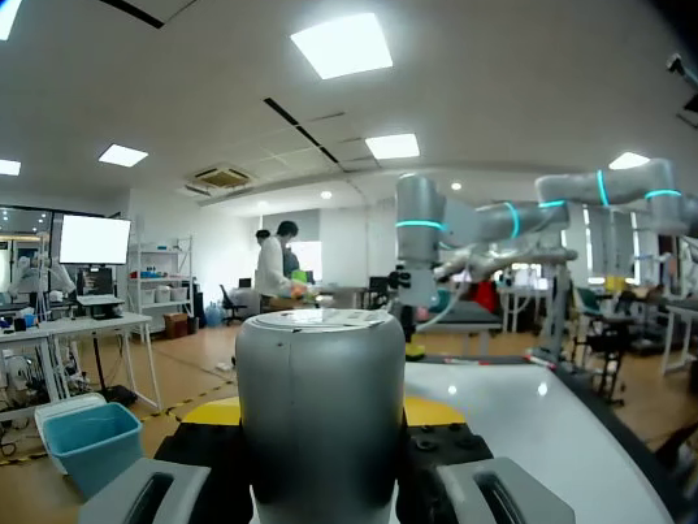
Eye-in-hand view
Prompt: Camera-to-surface at (178, 92) range in feet?
Response: approximately 5.7 feet

Prompt: Please estimate how far the surface at (516, 141) lies from the surface at (481, 191). (in feet)
Response: approximately 5.7 feet

Prompt: What's the camera depth reading for the surface at (371, 358) in feet?
Response: approximately 0.2 feet

